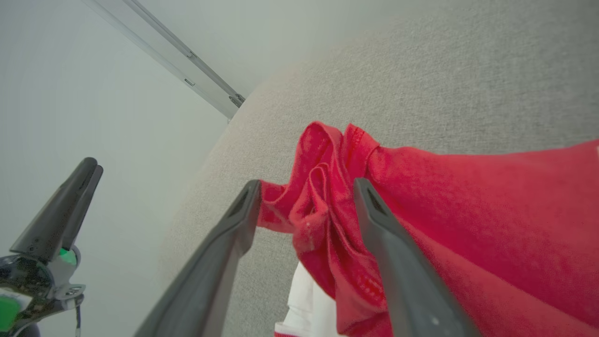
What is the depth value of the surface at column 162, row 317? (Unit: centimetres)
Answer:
5.3
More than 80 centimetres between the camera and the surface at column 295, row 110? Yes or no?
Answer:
No.
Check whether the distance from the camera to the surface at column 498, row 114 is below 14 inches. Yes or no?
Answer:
Yes.
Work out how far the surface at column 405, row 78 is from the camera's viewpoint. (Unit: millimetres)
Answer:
222
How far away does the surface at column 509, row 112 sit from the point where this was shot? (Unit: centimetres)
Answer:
14.1
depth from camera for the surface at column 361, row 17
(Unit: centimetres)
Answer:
61.9
